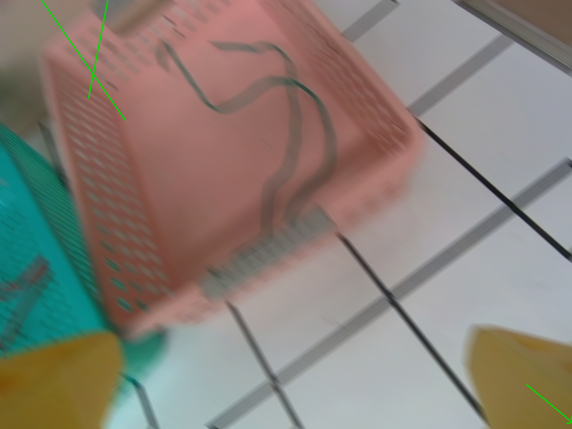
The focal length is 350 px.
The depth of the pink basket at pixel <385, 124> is 0.214 m.
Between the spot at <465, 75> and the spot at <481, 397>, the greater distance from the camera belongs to the spot at <465, 75>.
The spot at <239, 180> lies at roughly 0.302 m from the camera.
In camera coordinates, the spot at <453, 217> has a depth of 0.240 m.
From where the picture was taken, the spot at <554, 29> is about 0.259 m away.
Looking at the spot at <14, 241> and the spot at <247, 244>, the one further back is the spot at <14, 241>.
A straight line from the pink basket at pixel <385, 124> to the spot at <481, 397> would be 0.164 m long.
